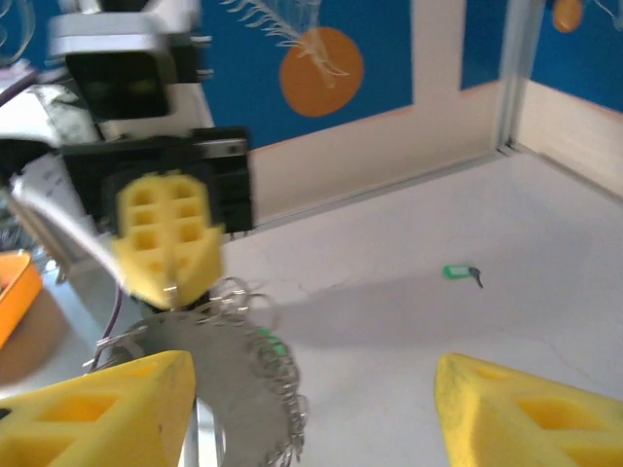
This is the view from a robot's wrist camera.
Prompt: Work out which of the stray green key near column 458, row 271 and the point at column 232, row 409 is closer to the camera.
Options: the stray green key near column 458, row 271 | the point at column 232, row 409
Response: the point at column 232, row 409

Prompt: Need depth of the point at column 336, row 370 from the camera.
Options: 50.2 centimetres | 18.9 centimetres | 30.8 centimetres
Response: 50.2 centimetres

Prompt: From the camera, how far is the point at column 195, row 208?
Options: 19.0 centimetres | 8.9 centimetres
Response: 19.0 centimetres

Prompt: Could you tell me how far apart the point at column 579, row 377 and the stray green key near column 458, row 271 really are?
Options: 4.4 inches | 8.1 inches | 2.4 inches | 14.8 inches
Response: 8.1 inches

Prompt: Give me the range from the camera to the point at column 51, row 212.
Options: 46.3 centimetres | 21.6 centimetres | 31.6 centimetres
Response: 46.3 centimetres

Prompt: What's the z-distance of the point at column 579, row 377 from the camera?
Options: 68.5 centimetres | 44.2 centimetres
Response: 44.2 centimetres

